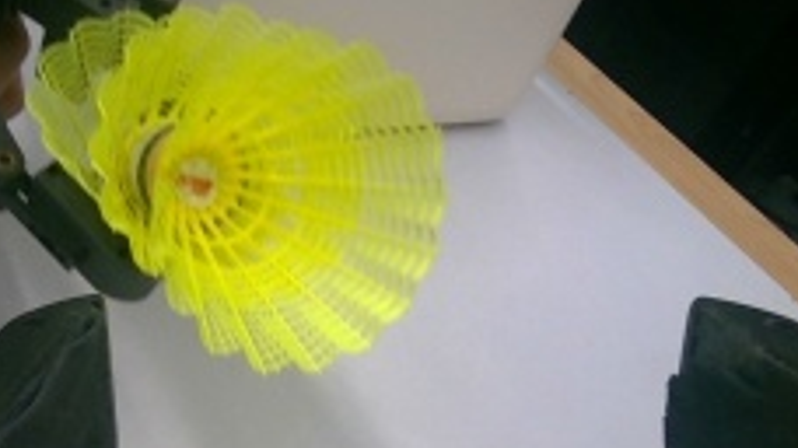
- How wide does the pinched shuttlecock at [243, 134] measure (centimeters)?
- I'd put it at 7.7 cm.
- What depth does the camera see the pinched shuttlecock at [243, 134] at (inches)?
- Around 7.4 in.
